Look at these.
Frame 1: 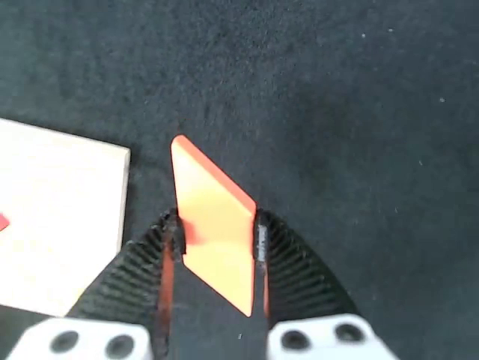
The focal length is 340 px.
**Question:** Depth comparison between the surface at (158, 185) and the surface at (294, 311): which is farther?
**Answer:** surface at (158, 185)

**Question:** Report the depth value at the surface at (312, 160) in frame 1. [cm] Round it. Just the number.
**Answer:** 17

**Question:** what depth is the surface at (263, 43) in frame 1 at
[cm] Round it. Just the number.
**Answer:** 15

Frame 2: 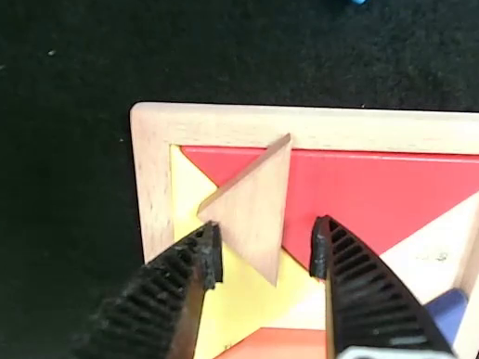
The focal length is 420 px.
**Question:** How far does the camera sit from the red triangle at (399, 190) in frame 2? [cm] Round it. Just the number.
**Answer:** 13

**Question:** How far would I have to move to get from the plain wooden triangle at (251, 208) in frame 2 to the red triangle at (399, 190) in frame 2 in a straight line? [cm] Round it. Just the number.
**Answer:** 5

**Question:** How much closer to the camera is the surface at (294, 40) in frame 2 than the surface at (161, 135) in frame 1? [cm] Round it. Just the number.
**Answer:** 5

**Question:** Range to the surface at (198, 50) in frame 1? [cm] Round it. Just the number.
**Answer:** 15

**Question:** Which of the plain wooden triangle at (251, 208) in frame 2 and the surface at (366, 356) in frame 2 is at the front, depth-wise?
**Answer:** surface at (366, 356) in frame 2

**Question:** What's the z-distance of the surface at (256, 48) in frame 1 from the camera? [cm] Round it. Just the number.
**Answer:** 15

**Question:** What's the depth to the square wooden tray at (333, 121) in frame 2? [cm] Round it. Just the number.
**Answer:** 12

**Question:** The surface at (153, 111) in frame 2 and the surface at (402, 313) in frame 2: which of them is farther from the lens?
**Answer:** surface at (153, 111) in frame 2

